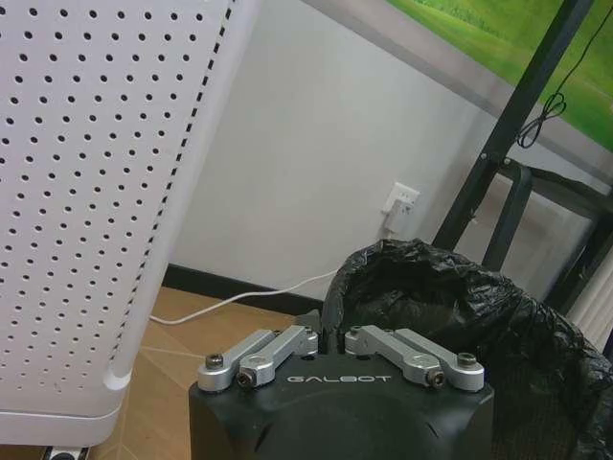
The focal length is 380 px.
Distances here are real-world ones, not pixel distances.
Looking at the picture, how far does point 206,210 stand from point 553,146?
99.0 centimetres

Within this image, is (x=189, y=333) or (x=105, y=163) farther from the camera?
(x=189, y=333)

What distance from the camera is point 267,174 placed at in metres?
0.87

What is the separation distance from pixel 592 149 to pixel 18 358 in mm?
1429

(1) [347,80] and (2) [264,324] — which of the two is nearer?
(1) [347,80]

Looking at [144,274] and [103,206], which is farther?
[144,274]

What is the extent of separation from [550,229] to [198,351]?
1.13 meters

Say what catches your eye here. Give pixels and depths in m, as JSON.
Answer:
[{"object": "black liner", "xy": [460, 287], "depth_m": 0.283}]

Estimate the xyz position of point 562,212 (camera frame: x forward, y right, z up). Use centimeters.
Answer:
(119.9, 81.8, 7.8)

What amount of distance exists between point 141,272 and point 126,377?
0.448 feet

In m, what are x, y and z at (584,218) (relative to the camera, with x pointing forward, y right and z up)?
(1.234, 0.915, 0.058)

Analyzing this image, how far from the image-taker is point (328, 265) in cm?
100.9

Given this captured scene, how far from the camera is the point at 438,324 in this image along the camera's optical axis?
11.34 inches

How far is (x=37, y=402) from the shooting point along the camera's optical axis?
1.221 feet

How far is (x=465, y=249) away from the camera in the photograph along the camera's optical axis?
3.726 feet

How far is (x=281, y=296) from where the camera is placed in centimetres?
99.6

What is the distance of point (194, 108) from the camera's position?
0.33 meters

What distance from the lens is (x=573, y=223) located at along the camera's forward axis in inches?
48.42
